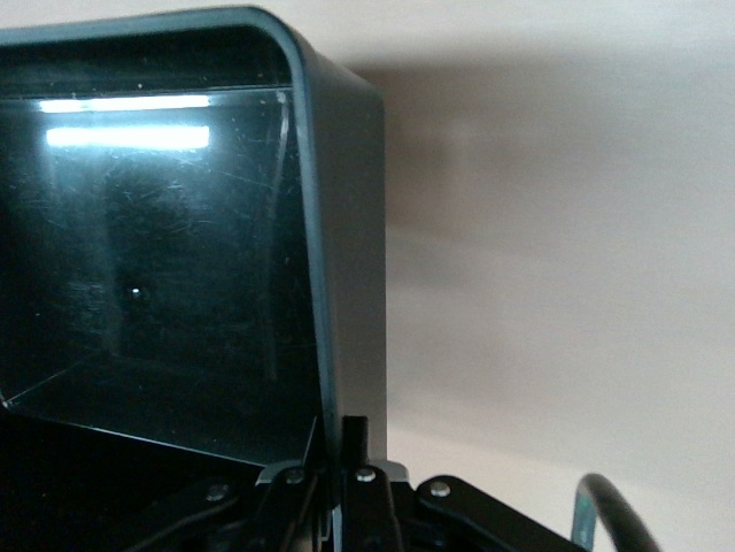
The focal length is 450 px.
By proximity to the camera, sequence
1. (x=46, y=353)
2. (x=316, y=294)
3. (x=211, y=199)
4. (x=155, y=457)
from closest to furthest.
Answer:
1. (x=316, y=294)
2. (x=211, y=199)
3. (x=155, y=457)
4. (x=46, y=353)

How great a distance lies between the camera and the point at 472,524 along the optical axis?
0.312ft

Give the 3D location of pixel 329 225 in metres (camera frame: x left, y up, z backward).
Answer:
(0.011, 0.014, -0.120)

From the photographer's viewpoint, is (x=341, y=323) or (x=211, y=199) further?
(x=211, y=199)

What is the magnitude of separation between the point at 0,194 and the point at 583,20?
35.0 centimetres

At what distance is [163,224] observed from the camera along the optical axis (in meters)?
0.269

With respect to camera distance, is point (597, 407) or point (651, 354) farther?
point (597, 407)

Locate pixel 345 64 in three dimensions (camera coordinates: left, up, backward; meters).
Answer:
(0.015, 0.123, -0.257)

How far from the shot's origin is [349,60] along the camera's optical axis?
254 mm

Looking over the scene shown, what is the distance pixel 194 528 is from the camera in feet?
0.325

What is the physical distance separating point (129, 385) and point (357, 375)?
23.6 centimetres

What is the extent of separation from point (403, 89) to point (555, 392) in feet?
0.726

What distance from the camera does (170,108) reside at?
23.9 centimetres

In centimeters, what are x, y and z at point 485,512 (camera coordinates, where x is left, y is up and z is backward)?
(-2.6, -5.3, -10.0)

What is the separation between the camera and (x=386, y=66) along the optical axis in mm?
248

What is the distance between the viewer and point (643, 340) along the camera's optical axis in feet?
0.868

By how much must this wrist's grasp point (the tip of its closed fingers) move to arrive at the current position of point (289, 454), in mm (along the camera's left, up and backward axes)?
(39, -51, -113)

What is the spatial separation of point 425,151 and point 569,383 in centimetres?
18.0

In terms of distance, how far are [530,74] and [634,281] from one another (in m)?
0.129

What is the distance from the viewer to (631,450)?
0.990 ft

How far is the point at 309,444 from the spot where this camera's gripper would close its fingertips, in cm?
2.8

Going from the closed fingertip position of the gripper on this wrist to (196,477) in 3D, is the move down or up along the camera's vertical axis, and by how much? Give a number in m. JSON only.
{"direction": "down", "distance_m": 0.066}

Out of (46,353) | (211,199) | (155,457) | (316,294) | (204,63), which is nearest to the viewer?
(316,294)

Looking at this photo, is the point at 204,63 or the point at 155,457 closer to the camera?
the point at 204,63

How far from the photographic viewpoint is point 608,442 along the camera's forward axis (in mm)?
306

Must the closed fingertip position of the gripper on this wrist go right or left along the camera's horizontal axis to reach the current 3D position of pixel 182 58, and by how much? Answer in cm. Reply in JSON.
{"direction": "left", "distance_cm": 5.2}
